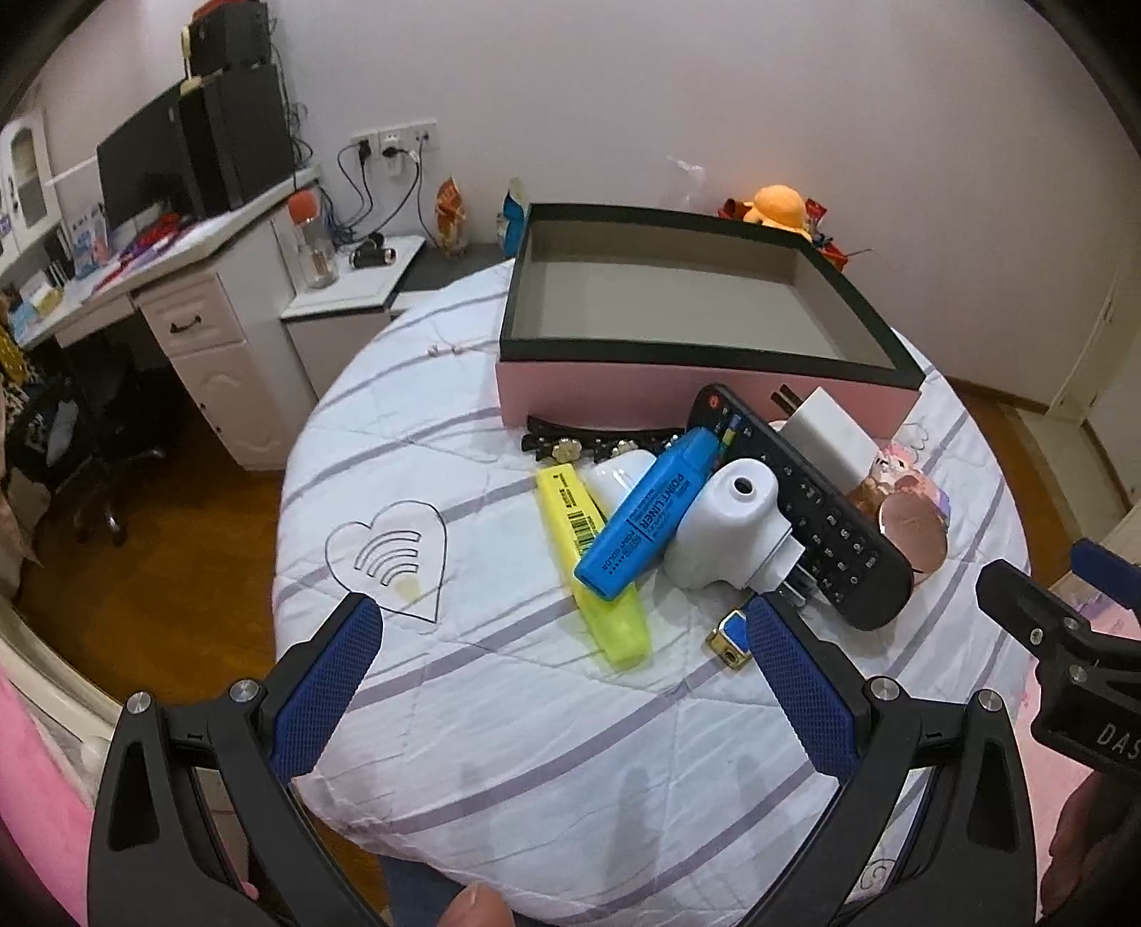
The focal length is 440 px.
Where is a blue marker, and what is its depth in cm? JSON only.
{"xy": [647, 519], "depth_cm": 18.5}
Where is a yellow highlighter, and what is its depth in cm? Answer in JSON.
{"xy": [620, 629], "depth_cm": 17.2}
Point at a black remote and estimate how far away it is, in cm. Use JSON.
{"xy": [857, 567], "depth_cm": 15.7}
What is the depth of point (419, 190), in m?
1.00
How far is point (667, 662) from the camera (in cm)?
17.3
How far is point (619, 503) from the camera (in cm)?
20.8
